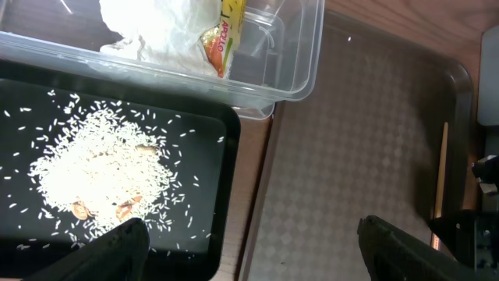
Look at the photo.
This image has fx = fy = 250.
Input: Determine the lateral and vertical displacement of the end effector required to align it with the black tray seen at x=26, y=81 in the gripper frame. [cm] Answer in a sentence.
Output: To point right at the black tray, I need to shift 23.6cm to the left and 1.2cm up.
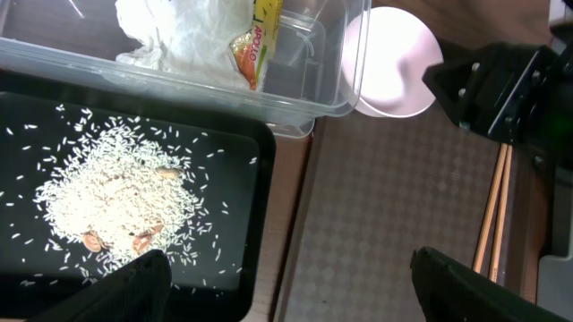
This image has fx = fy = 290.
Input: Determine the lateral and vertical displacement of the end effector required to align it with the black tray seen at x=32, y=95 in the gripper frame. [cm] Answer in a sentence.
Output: To point right at the black tray, I need to shift 23.6cm to the left and 1.0cm up.
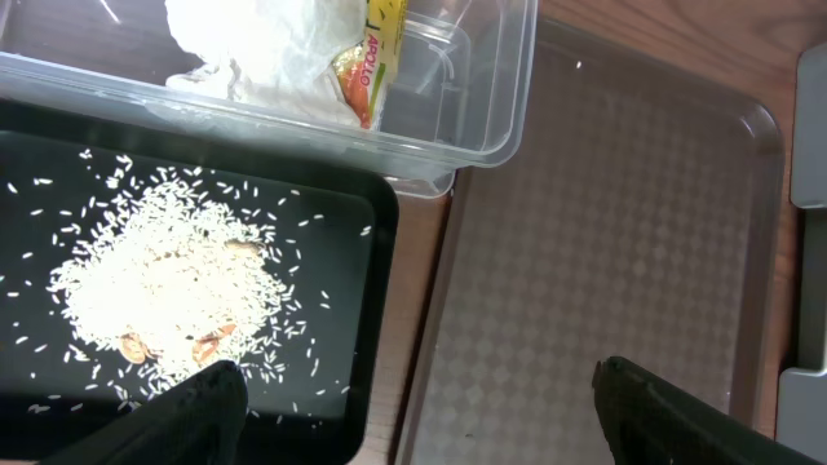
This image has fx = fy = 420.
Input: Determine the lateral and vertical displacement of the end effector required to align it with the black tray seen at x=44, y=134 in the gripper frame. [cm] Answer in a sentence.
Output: To point right at the black tray seen at x=44, y=134, I need to shift 23.6cm to the left and 1.2cm up.
